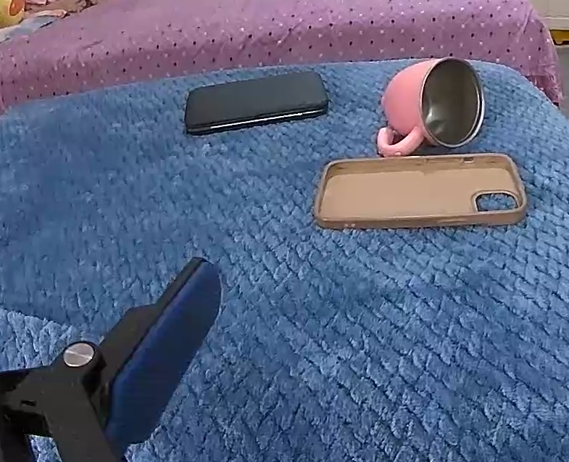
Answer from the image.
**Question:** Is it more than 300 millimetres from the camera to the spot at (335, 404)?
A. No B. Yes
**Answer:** A

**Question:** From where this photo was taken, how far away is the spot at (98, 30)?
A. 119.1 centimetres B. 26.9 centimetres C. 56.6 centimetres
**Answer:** A

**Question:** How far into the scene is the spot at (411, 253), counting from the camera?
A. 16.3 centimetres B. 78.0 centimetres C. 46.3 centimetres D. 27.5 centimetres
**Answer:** D

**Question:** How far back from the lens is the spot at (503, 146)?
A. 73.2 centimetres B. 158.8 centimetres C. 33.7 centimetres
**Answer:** C

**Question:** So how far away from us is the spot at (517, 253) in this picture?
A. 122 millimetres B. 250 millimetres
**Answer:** B

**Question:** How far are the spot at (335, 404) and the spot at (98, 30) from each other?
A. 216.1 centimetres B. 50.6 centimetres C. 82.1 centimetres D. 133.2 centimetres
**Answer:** D

